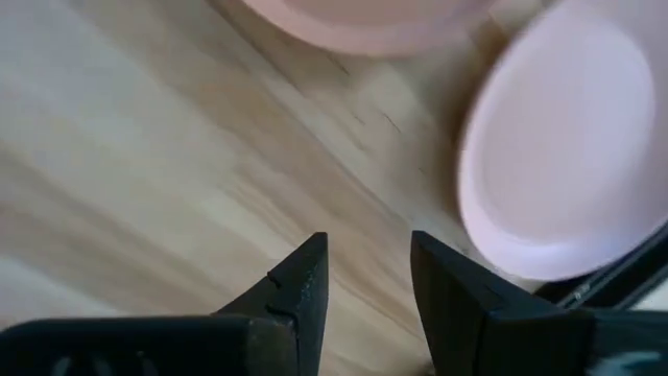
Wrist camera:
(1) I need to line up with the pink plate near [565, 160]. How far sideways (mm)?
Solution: With respect to the gripper tips, the lateral displacement of the pink plate near [565, 160] is 151mm to the right.
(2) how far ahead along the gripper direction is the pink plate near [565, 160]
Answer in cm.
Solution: The forward offset of the pink plate near [565, 160] from the gripper's fingertips along the tool axis is 13.9cm.
